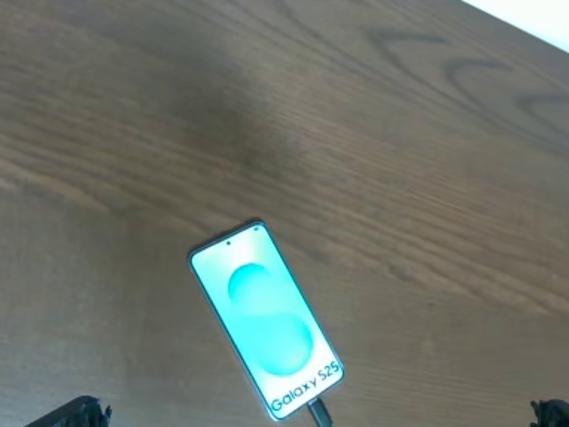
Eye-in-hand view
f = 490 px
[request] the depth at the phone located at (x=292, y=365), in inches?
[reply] 15 inches.
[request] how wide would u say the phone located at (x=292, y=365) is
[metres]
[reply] 0.07 metres.
